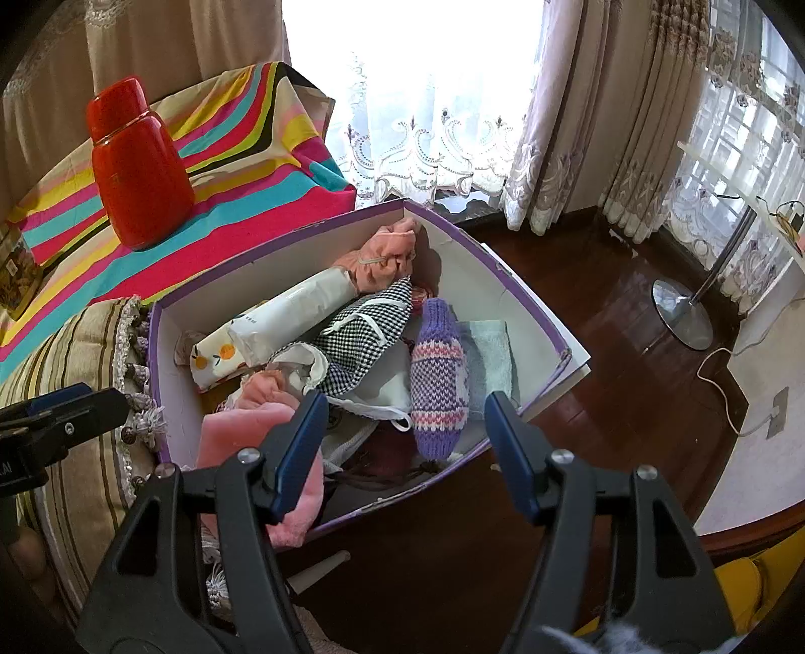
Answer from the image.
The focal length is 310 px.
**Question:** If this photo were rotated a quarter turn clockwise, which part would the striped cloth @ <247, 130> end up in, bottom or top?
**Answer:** Top.

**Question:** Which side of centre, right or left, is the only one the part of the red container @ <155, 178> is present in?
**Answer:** Left.

